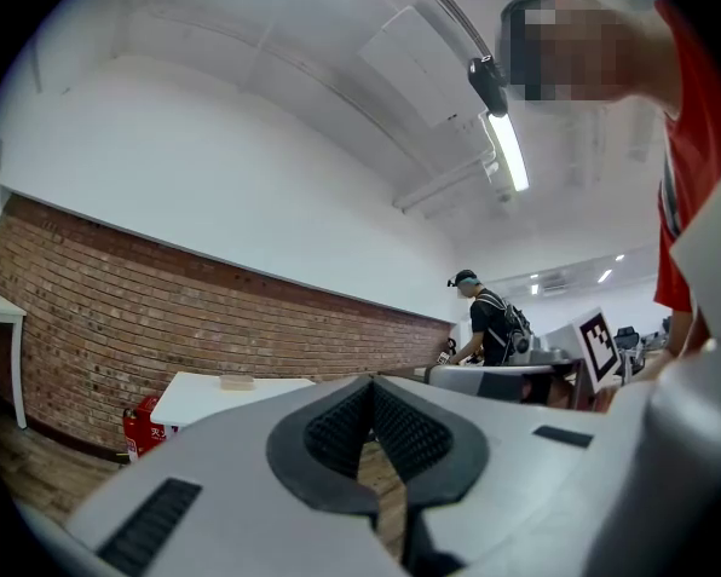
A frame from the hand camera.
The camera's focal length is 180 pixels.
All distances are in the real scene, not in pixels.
A straight line from the spot at pixel [492, 396] to the spot at pixel [463, 218] would be 3.82 metres long.
A string stretched from the spot at pixel [443, 225] to the spot at pixel [517, 182] would measure 1.68 metres.
The z-distance from the camera to the spot at pixel [283, 327] is 1.32 metres.
